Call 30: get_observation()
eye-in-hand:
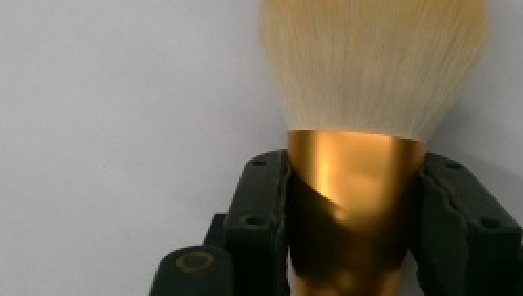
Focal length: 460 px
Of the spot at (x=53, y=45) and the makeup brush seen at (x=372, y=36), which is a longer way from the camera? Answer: spot at (x=53, y=45)
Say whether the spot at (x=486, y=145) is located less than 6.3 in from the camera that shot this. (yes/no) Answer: Yes.
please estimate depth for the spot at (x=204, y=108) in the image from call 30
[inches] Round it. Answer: 5
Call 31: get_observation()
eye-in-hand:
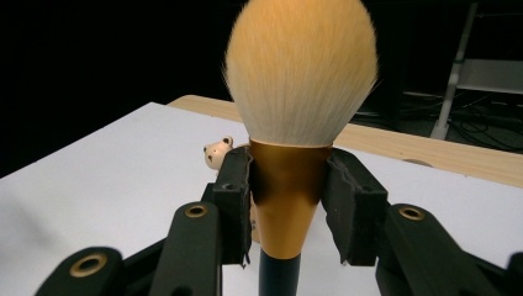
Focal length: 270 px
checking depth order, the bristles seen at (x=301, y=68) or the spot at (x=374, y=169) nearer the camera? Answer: bristles seen at (x=301, y=68)
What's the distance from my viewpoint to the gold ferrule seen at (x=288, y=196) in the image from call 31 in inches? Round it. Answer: 3
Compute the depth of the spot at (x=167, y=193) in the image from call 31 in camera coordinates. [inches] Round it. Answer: 14
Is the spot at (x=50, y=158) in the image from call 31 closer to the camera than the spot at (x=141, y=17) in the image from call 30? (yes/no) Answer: No.
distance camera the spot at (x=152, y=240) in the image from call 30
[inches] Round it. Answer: 5
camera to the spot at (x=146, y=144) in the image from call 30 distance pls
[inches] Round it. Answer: 5
